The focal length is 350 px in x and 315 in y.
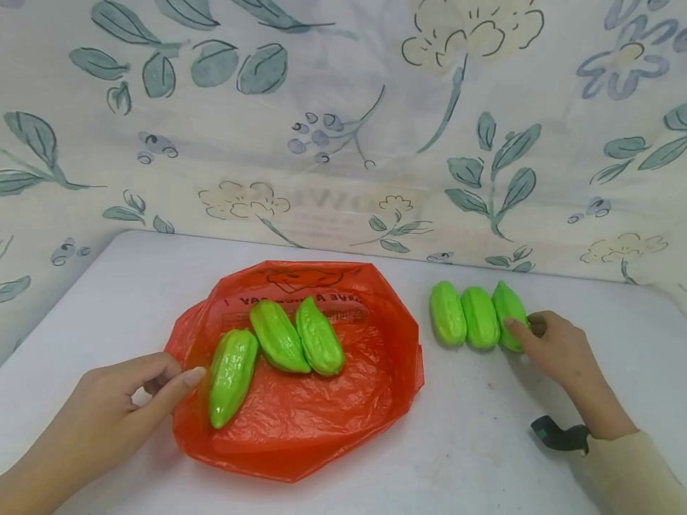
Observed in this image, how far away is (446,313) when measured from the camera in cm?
49.1

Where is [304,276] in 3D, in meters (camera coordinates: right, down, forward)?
(-0.051, 0.028, 0.468)

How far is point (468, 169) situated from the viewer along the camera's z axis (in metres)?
0.45

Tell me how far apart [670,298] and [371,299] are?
57.0 cm

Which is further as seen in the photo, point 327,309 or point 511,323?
point 327,309

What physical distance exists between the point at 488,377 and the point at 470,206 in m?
0.28

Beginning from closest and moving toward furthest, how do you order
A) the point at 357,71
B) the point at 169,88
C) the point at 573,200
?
the point at 357,71
the point at 169,88
the point at 573,200

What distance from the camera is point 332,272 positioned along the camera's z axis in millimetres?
471

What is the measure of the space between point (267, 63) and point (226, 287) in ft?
0.89

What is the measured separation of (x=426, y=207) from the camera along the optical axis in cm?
52.0

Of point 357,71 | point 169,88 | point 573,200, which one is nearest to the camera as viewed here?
point 357,71

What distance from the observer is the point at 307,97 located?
1.333 ft

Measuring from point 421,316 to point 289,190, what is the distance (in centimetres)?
29.1

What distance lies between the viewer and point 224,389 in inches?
15.84

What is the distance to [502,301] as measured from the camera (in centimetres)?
52.0

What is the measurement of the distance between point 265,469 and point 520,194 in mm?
482

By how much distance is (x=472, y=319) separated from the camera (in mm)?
495

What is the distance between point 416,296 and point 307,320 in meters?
0.20

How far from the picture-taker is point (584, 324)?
1.642 feet

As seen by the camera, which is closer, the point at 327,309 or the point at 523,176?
the point at 523,176

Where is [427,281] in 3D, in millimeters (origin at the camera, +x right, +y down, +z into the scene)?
(150, 47, 603)

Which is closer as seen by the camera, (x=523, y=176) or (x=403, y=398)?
(x=403, y=398)

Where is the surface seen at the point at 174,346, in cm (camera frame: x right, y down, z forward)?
(-18.6, 10.9, 40.9)
